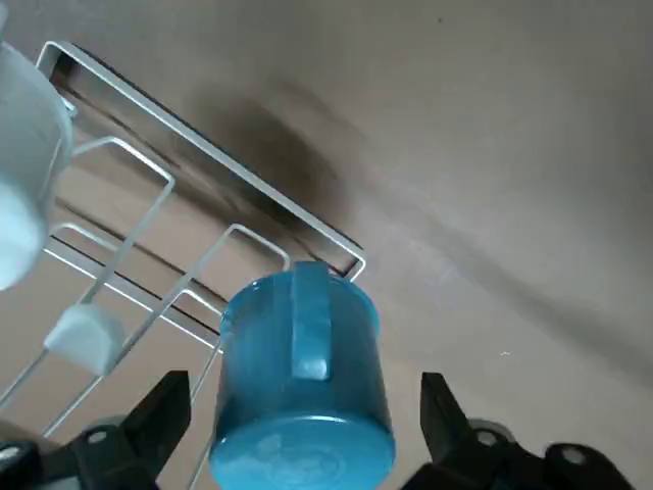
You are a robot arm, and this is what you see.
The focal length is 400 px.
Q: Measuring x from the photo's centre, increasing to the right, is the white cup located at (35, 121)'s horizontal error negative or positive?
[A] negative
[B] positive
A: [A]
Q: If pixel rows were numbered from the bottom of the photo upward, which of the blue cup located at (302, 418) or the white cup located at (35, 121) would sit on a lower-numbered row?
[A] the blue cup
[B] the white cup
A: [A]
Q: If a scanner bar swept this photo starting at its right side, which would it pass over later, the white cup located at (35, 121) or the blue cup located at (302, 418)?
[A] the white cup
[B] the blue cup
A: [A]
